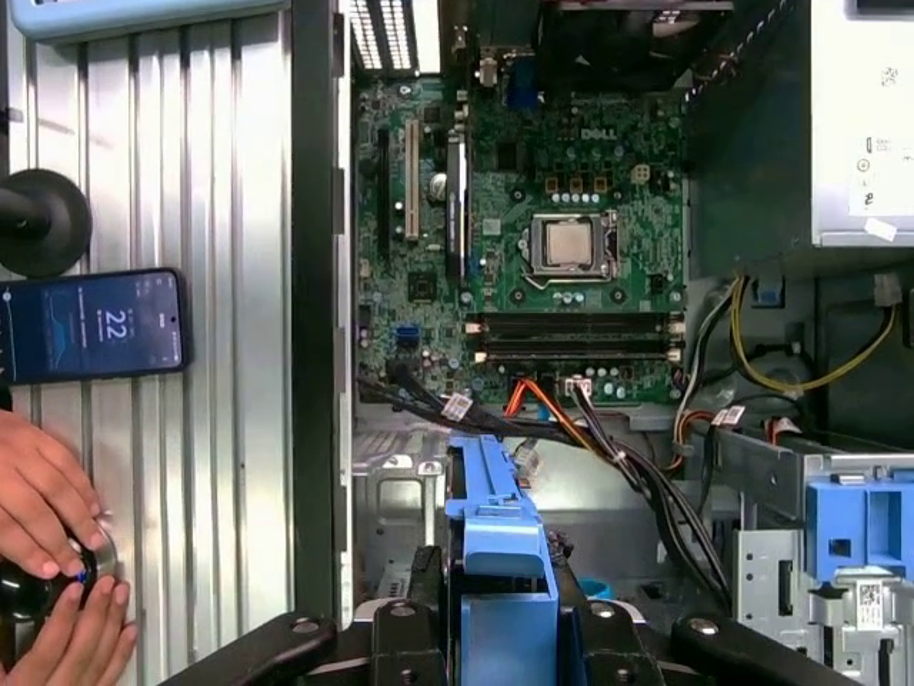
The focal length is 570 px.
how wide would u say the CPU socket is approx. 6.3cm
How far off is the CPU socket from whoever took this picture? approx. 41.7cm
distance from camera to the green motherboard? approx. 41.5cm
How far does the green motherboard at [573, 179] sit from the phone at [116, 325]? approx. 35.8cm
